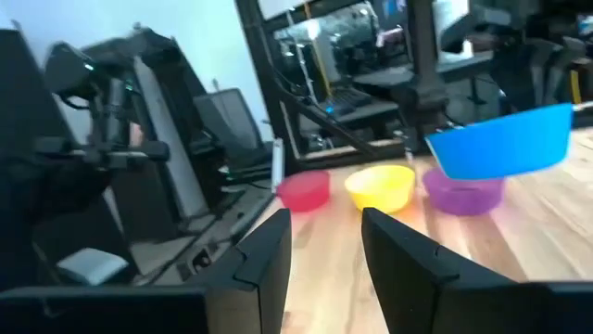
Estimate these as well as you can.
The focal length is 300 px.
1. What depth does the camera see point column 439, row 111 at? Round it.
roughly 0.70 meters
2. Point column 316, row 136 — depth? Round it.
roughly 0.90 meters
3. What's the distance between point column 316, row 136 and point column 501, row 186? Round it.
roughly 0.55 meters
4. Between point column 512, row 122 and point column 310, row 248, which is nearer the lens?
point column 512, row 122
5. Estimate the distance from the camera to point column 240, row 77. Round it.
roughly 3.17 meters
6. Point column 314, row 297 is how far from the camera? Round it.
roughly 0.37 meters
7. What distance separates point column 501, row 186 from the camera? Round it.
roughly 0.43 meters
